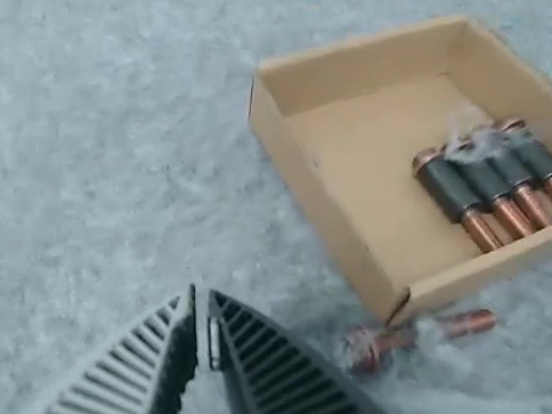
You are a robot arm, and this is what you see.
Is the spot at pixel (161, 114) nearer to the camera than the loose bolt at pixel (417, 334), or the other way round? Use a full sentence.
Of the loose bolt at pixel (417, 334) and the spot at pixel (161, 114), the camera is closer to the loose bolt at pixel (417, 334).
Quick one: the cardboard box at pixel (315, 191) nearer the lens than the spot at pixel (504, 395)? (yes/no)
No.
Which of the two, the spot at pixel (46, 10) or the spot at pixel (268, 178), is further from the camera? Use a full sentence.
Of the spot at pixel (46, 10) and the spot at pixel (268, 178), the more remote from the camera is the spot at pixel (46, 10).
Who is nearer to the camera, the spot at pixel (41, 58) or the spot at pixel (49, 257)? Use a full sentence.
Between the spot at pixel (49, 257) and the spot at pixel (41, 58), the nearer to the camera turns out to be the spot at pixel (49, 257).
